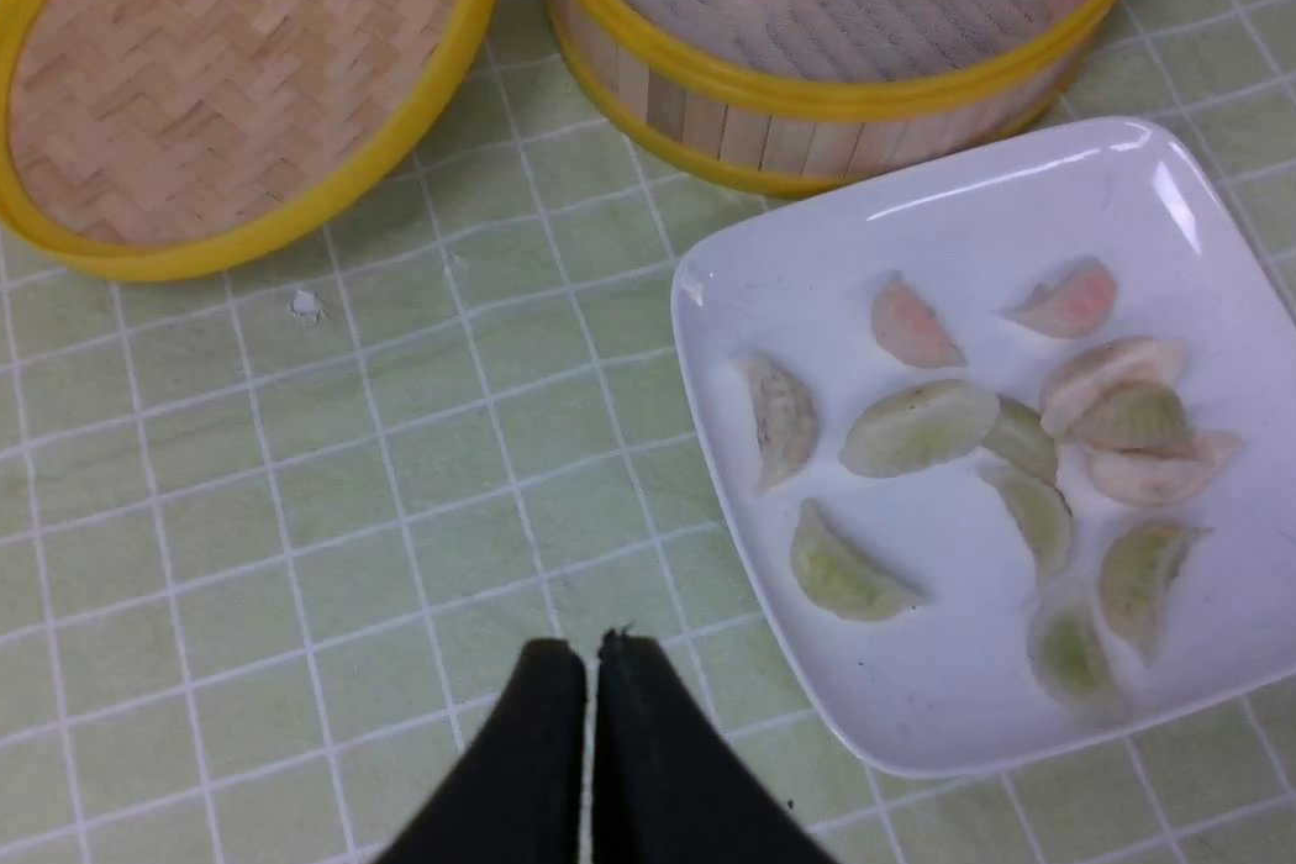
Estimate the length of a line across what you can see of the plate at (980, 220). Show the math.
Real size ≈ 23.7 cm
Edge pixels: (939, 160), (1120, 732)
Apparent size = √((1120 − 939)² + (732 − 160)²) = 600 px
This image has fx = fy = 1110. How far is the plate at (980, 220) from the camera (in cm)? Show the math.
Distance from the camera = focal length × real size ÷ apparent size = 1110 × 23.7 ÷ 600 = 43.8 cm
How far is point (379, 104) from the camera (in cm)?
44.2
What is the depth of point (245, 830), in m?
0.41
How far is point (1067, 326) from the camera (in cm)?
45.8
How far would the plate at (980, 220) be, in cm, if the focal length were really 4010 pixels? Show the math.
Distance from the camera = focal length × real size ÷ apparent size = 4010 × 23.7 ÷ 600 = 158.4 cm
